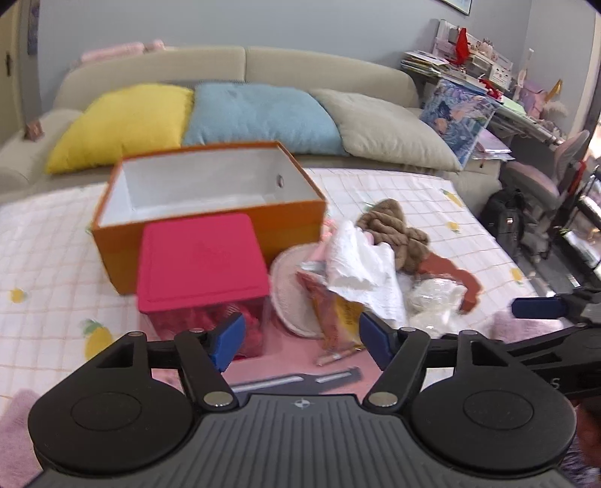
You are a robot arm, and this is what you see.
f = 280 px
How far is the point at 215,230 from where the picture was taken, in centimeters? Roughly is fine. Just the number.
27
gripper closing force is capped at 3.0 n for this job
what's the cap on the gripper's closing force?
the closing force is capped at 3.0 n.
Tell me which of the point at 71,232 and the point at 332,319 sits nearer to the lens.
point at 332,319
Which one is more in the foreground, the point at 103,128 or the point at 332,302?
point at 332,302
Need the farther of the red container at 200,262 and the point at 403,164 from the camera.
point at 403,164
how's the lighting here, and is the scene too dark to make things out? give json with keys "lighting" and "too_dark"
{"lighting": "bright", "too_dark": false}
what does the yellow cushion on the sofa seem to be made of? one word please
fabric
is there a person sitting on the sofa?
no, nobody is sitting on the sofa.
